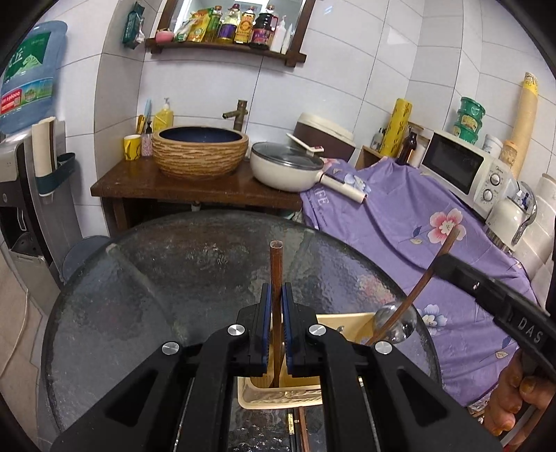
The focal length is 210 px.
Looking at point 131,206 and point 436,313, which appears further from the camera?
point 131,206

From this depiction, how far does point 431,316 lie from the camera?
0.52 meters

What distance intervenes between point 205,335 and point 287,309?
258 millimetres

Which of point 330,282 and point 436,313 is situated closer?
point 330,282

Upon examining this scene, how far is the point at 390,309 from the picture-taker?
186mm

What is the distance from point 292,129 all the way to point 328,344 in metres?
1.13

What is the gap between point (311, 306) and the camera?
0.39 meters

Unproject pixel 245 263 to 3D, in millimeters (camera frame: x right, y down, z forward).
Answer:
(-68, 62, 445)

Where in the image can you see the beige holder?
[278,399]

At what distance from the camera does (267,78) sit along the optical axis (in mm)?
836

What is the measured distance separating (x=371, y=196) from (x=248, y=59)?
850 mm

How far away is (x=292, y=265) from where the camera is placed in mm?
474

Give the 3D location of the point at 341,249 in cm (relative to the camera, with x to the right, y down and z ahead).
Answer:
(17.5, 4.3, 56.4)

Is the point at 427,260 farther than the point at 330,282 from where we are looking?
Yes

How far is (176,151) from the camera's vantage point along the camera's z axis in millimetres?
587

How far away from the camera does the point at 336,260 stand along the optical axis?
20.52 inches

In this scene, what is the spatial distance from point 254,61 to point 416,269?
3.710ft

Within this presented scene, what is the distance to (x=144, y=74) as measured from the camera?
0.66 metres
